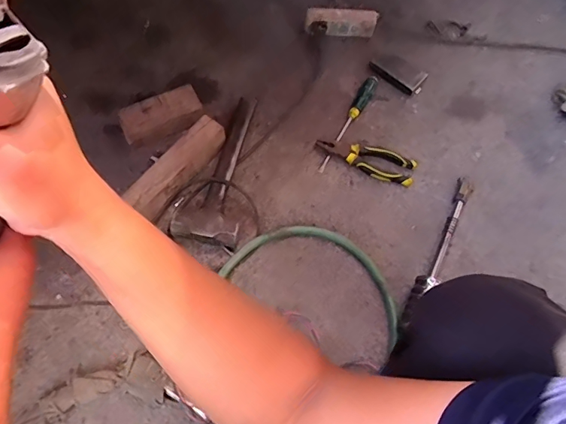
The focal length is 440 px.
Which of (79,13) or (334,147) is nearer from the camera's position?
(334,147)

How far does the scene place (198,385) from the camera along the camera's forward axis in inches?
12.88

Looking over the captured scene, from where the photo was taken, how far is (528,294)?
1.176 ft

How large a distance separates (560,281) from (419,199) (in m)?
0.278

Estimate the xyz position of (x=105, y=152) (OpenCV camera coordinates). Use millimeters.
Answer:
(-335, -112, 842)

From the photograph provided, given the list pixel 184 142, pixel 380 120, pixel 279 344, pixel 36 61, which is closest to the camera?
pixel 36 61

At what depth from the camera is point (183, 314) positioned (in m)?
0.313

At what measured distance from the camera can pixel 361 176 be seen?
2.732 ft

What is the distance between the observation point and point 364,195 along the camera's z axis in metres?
0.820

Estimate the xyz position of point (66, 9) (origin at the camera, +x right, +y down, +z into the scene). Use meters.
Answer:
(-0.496, -0.465, 1.035)

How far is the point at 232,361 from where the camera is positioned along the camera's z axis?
327 millimetres

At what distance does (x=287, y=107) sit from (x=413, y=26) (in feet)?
1.155

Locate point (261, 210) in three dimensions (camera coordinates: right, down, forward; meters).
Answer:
(-0.039, -0.002, 0.801)

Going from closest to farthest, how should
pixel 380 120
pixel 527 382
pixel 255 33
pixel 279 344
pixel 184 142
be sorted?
pixel 527 382
pixel 279 344
pixel 184 142
pixel 380 120
pixel 255 33

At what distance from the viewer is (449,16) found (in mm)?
1026

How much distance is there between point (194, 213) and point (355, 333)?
341 millimetres

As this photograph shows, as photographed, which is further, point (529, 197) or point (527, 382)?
point (529, 197)

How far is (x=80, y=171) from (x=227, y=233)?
47.3 cm

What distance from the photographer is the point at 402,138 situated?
0.876m

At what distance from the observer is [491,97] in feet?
3.018

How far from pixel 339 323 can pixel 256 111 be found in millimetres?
438

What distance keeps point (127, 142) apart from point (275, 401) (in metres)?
0.651

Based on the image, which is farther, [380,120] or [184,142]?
[380,120]
